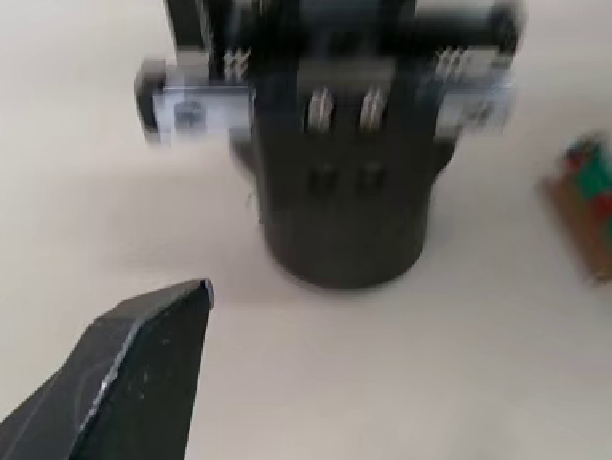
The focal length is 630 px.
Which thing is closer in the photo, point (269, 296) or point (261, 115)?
point (261, 115)

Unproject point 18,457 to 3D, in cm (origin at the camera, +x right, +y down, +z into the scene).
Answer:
(-2.7, 2.2, 6.1)

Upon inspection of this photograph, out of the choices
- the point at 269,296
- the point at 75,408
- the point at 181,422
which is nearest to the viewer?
the point at 75,408

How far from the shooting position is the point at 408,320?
168mm

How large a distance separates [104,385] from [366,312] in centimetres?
11.0

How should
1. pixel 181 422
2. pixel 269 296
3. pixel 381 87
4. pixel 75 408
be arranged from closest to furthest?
pixel 75 408, pixel 181 422, pixel 381 87, pixel 269 296

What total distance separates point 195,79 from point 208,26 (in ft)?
0.04

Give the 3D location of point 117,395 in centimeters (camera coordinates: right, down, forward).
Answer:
(-2.0, 1.7, 6.8)

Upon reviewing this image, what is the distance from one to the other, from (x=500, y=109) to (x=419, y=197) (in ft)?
0.11

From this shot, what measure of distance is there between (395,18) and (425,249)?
0.07m

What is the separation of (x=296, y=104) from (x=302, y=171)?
1.8 cm

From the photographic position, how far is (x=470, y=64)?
0.425 feet

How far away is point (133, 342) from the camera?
7.3cm

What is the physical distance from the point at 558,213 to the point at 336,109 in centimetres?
9.6

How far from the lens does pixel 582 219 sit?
18.0cm

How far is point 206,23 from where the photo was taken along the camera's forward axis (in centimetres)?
13.4

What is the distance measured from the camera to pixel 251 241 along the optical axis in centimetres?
18.9

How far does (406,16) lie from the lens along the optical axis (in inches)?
5.23

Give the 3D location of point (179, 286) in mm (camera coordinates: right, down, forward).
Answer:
(-18, 8, 95)

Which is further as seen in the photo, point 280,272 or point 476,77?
point 280,272

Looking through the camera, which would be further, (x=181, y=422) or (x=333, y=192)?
(x=333, y=192)

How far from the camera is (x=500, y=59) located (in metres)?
0.13

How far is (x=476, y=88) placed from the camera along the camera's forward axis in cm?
12.4
